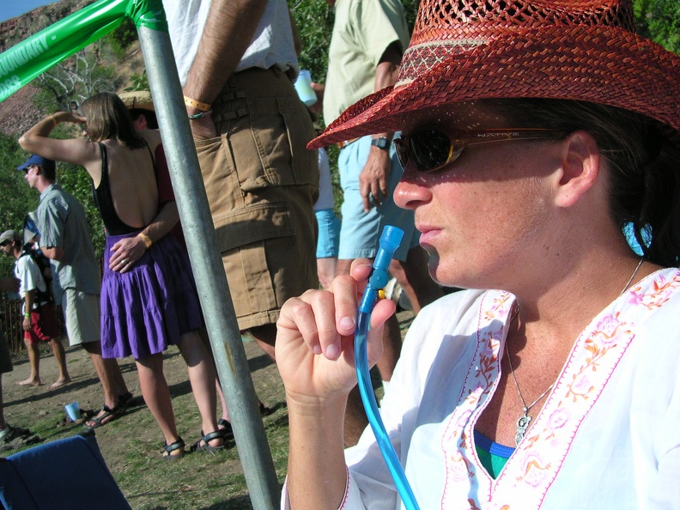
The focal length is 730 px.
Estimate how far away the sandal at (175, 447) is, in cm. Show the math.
Opposite edges: (178, 436), (178, 459)
True size ≈ 10.4 cm
Size in the image = 459 - 436 = 23 px
Distance from the camera = focal length · true size / size in the image = 730 · 10.4 / 23 = 330.1 cm
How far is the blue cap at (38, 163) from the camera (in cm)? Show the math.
Opposite edges: (16, 167), (55, 164)
True size ≈ 25.4 cm
Size in the image = √((55 - 16)² + (167 - 164)²) = 39 px
Distance from the camera = focal length · true size / size in the image = 730 · 25.4 / 39 = 475.4 cm
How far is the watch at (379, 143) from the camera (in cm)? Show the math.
Opposite edges: (371, 141), (391, 144)
True size ≈ 6.6 cm
Size in the image = √((391 - 371)² + (144 - 141)²) = 20 px
Distance from the camera = focal length · true size / size in the image = 730 · 6.6 / 20 = 240.9 cm
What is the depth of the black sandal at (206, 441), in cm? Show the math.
Opposite edges: (190, 448), (225, 444)
True size ≈ 16.4 cm
Size in the image = √((225 - 190)² + (448 - 444)²) = 35 px
Distance from the camera = focal length · true size / size in the image = 730 · 16.4 / 35 = 342.1 cm
